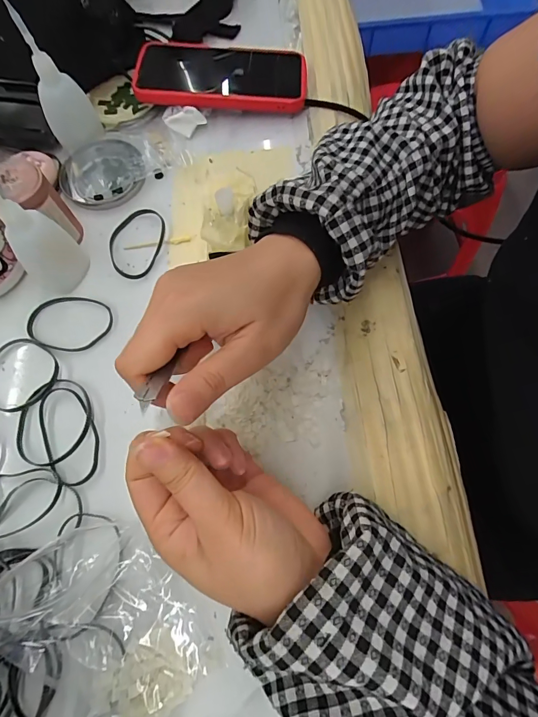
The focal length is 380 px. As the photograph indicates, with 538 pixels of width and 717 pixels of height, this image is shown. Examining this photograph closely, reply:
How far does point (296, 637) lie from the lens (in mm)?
155

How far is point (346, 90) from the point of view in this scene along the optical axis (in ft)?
1.245

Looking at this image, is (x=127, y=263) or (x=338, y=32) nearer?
(x=127, y=263)

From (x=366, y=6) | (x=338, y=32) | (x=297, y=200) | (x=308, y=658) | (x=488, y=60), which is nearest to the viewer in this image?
(x=308, y=658)

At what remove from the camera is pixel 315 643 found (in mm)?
155

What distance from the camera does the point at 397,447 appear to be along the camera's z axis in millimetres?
256

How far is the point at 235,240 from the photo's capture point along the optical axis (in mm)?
291

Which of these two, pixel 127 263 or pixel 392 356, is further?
pixel 127 263

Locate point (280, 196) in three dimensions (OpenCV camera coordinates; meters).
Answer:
(0.007, -0.098, 0.229)

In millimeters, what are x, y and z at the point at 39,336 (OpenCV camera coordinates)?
(-185, -18, 306)

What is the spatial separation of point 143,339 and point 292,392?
0.125m

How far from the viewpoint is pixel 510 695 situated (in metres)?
0.188

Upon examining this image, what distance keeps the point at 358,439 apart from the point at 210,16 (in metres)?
0.491

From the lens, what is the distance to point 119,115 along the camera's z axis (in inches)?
15.55

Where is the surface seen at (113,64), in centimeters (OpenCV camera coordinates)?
(-16.0, -30.4, 39.1)

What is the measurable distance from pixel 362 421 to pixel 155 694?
0.201 meters

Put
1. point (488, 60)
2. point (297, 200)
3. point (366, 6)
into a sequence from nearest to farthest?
point (297, 200) < point (488, 60) < point (366, 6)

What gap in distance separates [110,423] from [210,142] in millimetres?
287

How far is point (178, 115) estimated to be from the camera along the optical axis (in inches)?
14.46

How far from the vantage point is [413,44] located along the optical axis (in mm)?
851

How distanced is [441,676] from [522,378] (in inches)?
13.18

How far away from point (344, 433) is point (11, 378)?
0.852 feet

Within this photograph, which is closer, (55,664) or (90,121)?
(55,664)
